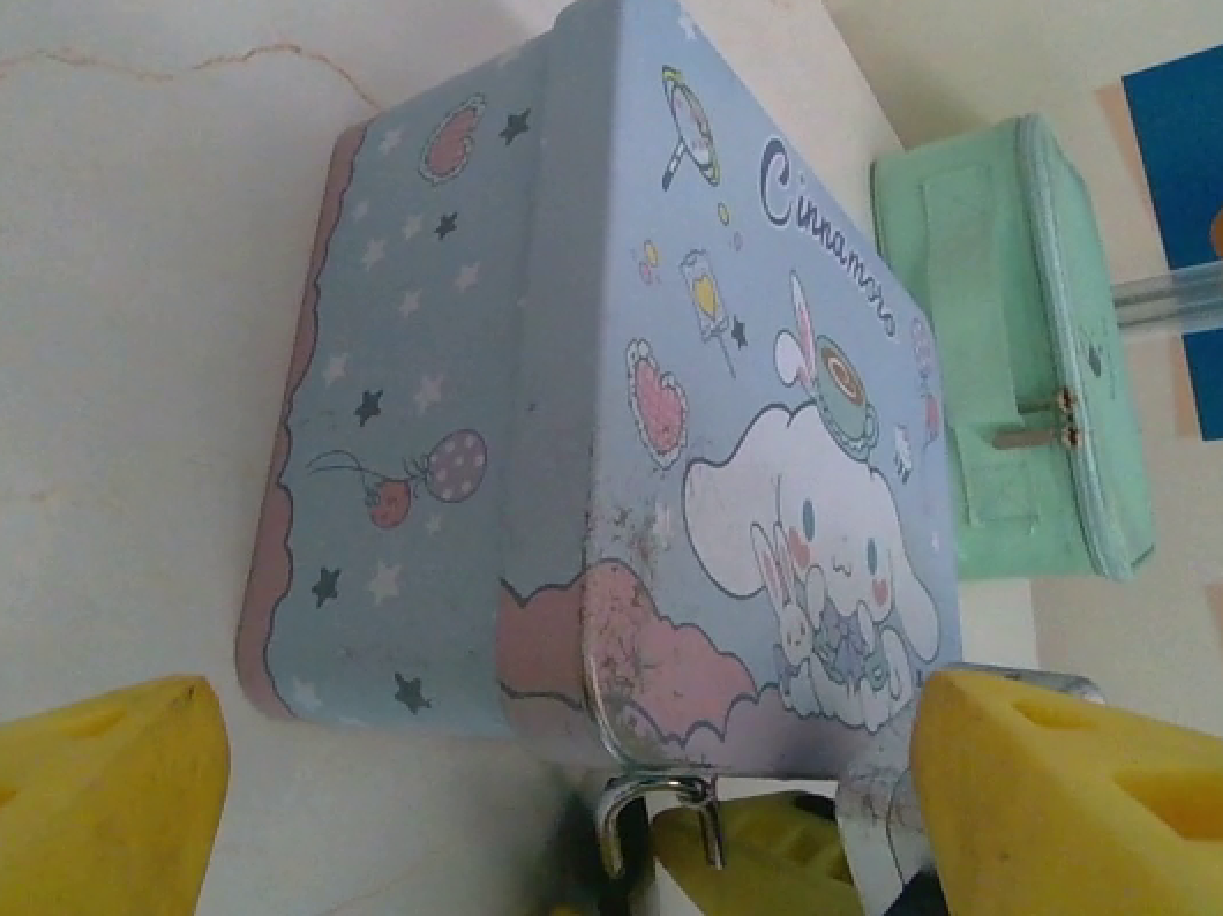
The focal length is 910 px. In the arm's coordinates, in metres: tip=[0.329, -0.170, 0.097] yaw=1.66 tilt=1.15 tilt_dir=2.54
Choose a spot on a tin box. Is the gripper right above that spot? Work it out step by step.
Tin box: pixel (575, 363)
Going straight down, the gripper lands at: (133, 715)
Error right in the picture ≈ 0.016 m
Error up in the picture ≈ 0.046 m
Picture right, in the arm's axes = (cos(yaw), sin(yaw)) = (cos(1.66), sin(1.66)) = (-0.089, 0.996)
Picture up, in the arm's axes = (-sin(yaw), cos(yaw)) = (-0.996, -0.089)
Move = error right * picture right + error up * picture up = 0.016 * (-0.089, 0.996) + 0.046 * (-0.996, -0.089) = (-0.047, 0.012) m
Goal = tip + move = (0.329, -0.170) + (-0.047, 0.012) = (0.282, -0.158) m
Distance to move = sqrt((-0.047)^2 + 0.012^2) = 0.049 m
Lined up (within 0.02 m)? 0.049 >= 0.02, so no
